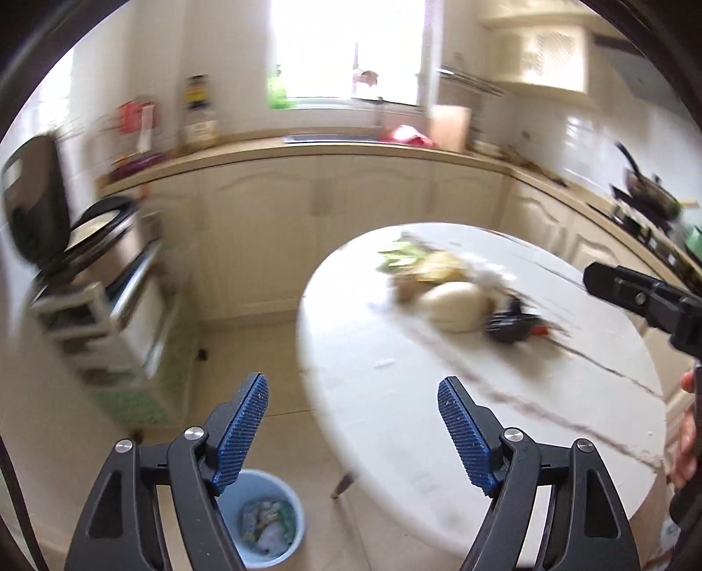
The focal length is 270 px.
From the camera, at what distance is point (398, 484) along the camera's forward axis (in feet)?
0.520

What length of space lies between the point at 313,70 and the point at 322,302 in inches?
57.66

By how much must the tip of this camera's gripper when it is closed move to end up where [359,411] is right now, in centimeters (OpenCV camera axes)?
(0.5, 4.8, 7.5)

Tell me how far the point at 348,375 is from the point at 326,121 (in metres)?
1.403

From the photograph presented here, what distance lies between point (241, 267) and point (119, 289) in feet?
1.803

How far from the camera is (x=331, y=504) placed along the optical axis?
658mm

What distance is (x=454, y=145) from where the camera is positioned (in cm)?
104.0

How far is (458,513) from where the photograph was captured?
0.138 m

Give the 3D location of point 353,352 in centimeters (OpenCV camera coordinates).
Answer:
(0.0, 4.3, 25.3)

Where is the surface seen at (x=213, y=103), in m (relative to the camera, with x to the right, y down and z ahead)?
(-0.687, -0.984, 0.954)

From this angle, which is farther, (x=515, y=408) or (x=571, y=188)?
(x=571, y=188)

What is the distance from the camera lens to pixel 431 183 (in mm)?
985

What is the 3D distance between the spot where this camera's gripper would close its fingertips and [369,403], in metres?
0.093

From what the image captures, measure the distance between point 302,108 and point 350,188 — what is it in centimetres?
66.0

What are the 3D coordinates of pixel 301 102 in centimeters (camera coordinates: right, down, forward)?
(-27.9, -107.4, 116.0)

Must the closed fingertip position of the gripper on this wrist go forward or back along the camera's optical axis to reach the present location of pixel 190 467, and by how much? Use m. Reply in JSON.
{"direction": "back", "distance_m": 0.073}

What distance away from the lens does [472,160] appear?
95.2 cm

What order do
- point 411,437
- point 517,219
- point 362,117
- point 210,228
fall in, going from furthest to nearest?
point 362,117 > point 517,219 > point 210,228 > point 411,437

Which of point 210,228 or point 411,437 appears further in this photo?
point 210,228

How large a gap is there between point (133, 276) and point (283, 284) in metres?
0.636

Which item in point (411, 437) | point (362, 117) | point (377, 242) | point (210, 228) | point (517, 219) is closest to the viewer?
point (411, 437)

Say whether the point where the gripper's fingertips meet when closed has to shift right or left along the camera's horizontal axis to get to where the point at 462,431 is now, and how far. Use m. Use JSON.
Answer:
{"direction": "right", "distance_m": 0.039}

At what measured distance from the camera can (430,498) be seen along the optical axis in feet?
0.488

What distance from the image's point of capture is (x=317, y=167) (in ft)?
2.803

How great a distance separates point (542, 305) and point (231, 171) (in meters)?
0.930

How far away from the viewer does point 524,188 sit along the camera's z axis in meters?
0.946
